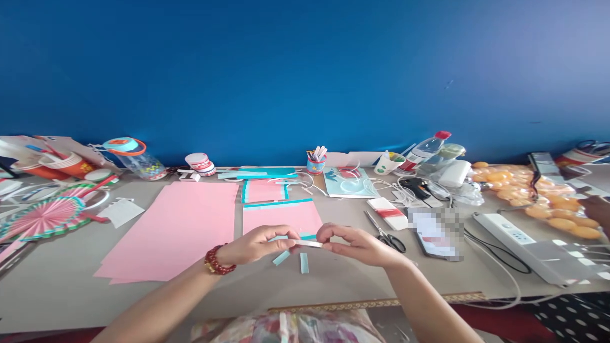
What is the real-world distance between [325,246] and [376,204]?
301 millimetres

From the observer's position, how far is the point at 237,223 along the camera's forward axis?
0.408m

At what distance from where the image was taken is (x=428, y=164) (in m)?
0.670

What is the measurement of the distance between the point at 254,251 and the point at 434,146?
65.2 cm

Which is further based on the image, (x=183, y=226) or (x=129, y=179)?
(x=129, y=179)

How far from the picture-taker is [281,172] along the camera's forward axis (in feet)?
1.902

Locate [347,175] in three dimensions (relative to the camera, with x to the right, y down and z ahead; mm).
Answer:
(153, 20, 602)

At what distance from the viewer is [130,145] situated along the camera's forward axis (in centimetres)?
37.2

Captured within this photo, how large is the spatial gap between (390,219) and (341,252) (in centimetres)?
27.0

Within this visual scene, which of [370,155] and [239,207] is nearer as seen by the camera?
[239,207]

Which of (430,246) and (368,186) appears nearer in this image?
(430,246)

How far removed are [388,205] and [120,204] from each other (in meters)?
0.796

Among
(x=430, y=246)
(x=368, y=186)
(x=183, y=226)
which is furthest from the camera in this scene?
(x=368, y=186)

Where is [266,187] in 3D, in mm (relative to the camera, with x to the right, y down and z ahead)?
(-128, 70, 506)

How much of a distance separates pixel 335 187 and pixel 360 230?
0.897 ft

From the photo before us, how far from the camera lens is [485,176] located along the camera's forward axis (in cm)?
66.5

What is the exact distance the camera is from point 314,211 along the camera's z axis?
470 millimetres

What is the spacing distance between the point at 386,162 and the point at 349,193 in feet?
0.672

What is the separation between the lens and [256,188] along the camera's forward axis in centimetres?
50.0

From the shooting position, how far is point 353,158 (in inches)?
23.68

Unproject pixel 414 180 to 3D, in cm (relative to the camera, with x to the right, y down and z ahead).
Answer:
(38.2, 4.1, 60.7)

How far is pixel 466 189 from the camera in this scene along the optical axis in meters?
0.578

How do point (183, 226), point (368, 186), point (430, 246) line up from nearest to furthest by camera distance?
point (183, 226), point (430, 246), point (368, 186)
